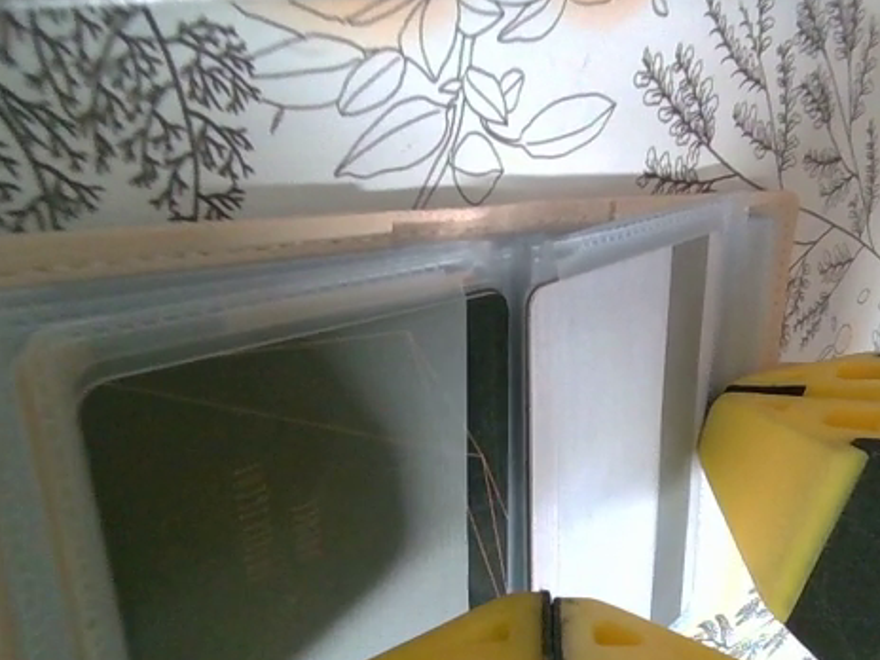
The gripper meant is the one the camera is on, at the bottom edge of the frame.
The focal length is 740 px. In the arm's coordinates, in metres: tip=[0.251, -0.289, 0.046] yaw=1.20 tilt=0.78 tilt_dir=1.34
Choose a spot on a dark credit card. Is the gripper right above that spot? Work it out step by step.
Dark credit card: pixel (249, 514)
Going straight down, the gripper lands at: (428, 550)
Offset right in the image ≈ -0.025 m
Offset up in the image ≈ 0.016 m
Image right, in the arm's axes = (cos(yaw), sin(yaw)) = (cos(1.20), sin(1.20)) = (0.362, 0.932)
Image up, in the arm's axes = (-sin(yaw), cos(yaw)) = (-0.932, 0.362)
Move = offset right × image right + offset up × image up = -0.025 × (0.362, 0.932) + 0.016 × (-0.932, 0.362) = (-0.024, -0.018) m
New position = tip + move = (0.251, -0.289) + (-0.024, -0.018) = (0.227, -0.307) m
Distance to move = √((-0.024)² + (-0.018)²) = 0.030 m
Lined up (within 0.02 m)? 0.030 ≥ 0.02, so no
